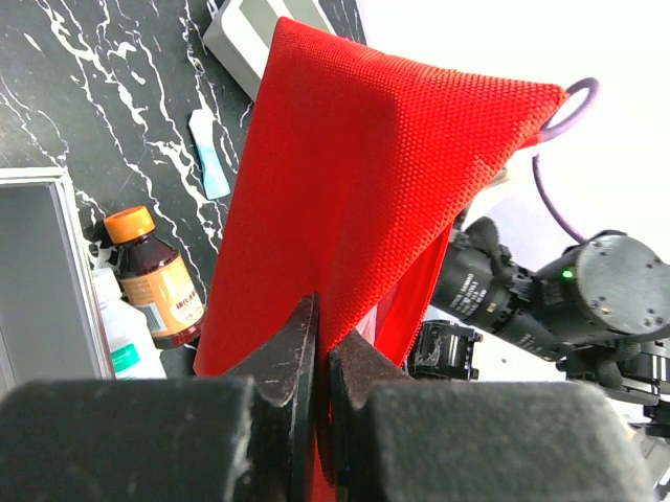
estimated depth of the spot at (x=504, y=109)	87mm
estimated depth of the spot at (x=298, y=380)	75mm
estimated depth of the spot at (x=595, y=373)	283mm
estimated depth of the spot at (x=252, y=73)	366mm
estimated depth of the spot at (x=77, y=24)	271mm
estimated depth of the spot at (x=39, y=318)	193mm
